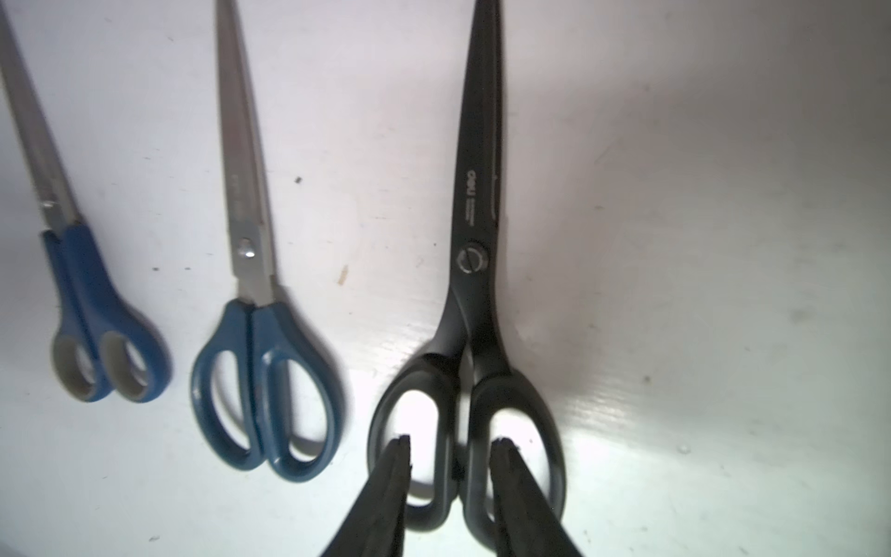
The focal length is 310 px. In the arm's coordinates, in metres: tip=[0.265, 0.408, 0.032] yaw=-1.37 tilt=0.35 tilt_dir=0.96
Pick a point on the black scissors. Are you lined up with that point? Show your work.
Black scissors: pixel (468, 326)
Spot straight below the gripper: (451, 435)
Gap right in the picture ≈ 0.004 m
Gap up in the picture ≈ 0.035 m
Picture right, in the arm's axes = (cos(yaw), sin(yaw)) = (cos(-1.37), sin(-1.37)) = (0.199, -0.980)
Picture up, in the arm's axes = (-sin(yaw), cos(yaw)) = (0.980, 0.199)
Move = gap right × picture right + gap up × picture up = 0.004 × (0.199, -0.980) + 0.035 × (0.980, 0.199) = (0.035, 0.003) m
Goal = tip + move = (0.265, 0.408) + (0.035, 0.003) = (0.300, 0.411) m
Length of the move = √(0.035² + 0.003²) = 0.035 m
Lined up (within 0.02 m)? 0.035 ≥ 0.02, so no
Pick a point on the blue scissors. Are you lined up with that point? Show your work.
Blue scissors: pixel (100, 333)
Spot straight below the gripper: (451, 435)
Gap right in the picture ≈ -0.155 m
Gap up in the picture ≈ 0.018 m
Picture right, in the arm's axes = (cos(yaw), sin(yaw)) = (cos(-1.37), sin(-1.37)) = (0.199, -0.980)
Picture up, in the arm's axes = (-sin(yaw), cos(yaw)) = (0.980, 0.199)
Move = gap right × picture right + gap up × picture up = -0.155 × (0.199, -0.980) + 0.018 × (0.980, 0.199) = (-0.013, 0.155) m
Goal = tip + move = (0.265, 0.408) + (-0.013, 0.155) = (0.252, 0.563) m
Length of the move = √((-0.013)² + 0.155²) = 0.156 m
Lined up (within 0.02 m)? 0.156 ≥ 0.02, so no
